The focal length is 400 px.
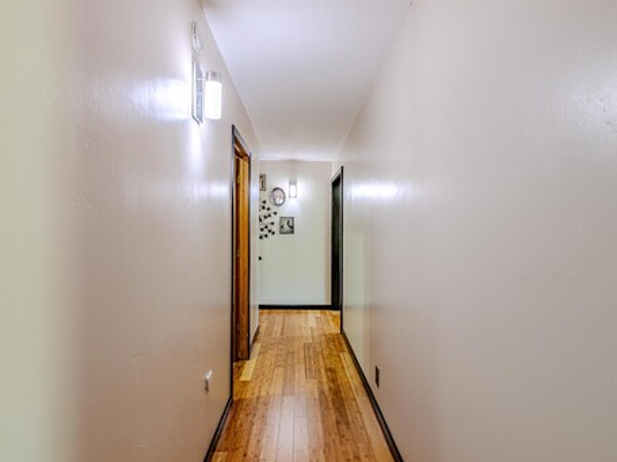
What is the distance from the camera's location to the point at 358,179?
3.89 m

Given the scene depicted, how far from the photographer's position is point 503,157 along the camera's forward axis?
3.65 feet

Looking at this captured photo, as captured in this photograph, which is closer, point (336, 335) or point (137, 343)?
point (137, 343)

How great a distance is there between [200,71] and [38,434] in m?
1.73

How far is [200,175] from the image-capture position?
205cm

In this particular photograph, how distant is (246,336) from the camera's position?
13.4ft

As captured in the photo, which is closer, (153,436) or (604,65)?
(604,65)

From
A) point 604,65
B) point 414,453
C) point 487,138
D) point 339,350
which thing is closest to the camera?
point 604,65

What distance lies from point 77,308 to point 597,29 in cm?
121

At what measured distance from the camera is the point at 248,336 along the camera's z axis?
13.6 feet

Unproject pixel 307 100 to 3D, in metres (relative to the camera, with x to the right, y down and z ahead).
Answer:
(-0.02, -1.20, 3.64)

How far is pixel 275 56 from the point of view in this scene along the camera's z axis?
270 centimetres

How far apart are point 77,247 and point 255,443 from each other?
2.03 m

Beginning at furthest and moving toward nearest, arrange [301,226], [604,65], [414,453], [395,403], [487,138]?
[301,226], [395,403], [414,453], [487,138], [604,65]

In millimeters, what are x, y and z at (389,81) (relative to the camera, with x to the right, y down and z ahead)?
(528, -972, 2574)

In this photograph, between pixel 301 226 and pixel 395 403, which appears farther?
pixel 301 226

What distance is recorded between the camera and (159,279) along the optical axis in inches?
56.9

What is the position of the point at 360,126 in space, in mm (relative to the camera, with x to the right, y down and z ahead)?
(505, -1031, 3898)

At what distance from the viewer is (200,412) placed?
2.03 meters

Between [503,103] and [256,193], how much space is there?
4.14 m

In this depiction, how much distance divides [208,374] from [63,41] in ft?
6.08

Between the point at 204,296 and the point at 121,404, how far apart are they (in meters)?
1.04

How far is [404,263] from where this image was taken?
2.15 metres
